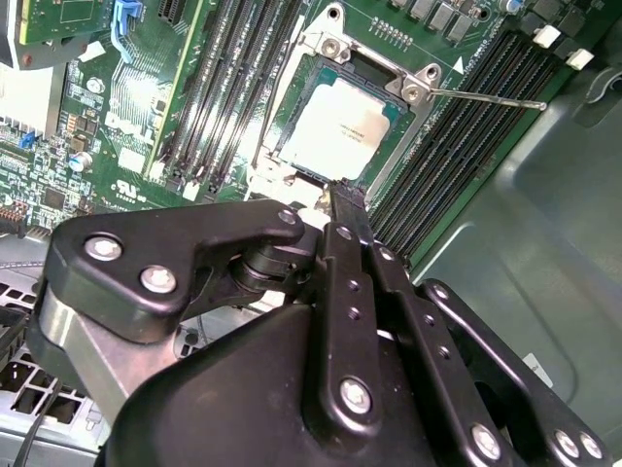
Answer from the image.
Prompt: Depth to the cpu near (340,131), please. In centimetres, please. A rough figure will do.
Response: 20

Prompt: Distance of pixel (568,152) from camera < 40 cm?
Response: Yes.

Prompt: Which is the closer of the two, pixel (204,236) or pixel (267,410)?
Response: pixel (267,410)

